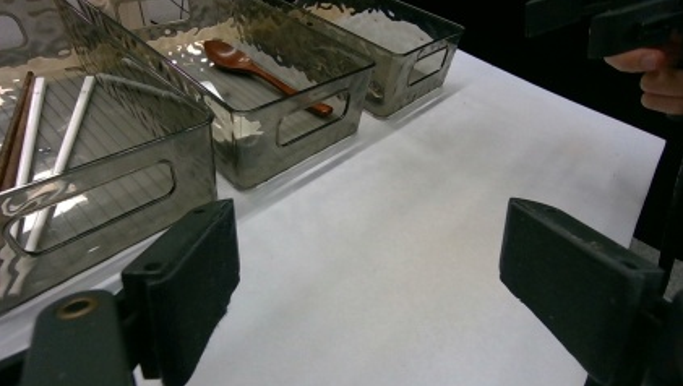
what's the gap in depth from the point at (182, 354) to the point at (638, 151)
about 14.9 in
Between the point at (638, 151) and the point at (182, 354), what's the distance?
about 22.2 in
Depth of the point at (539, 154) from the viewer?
about 15.8 in
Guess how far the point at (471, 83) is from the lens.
about 19.9 in
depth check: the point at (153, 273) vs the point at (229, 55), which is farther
the point at (229, 55)
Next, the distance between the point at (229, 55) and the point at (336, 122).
about 6.8 in
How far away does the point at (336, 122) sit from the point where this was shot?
about 12.8 in
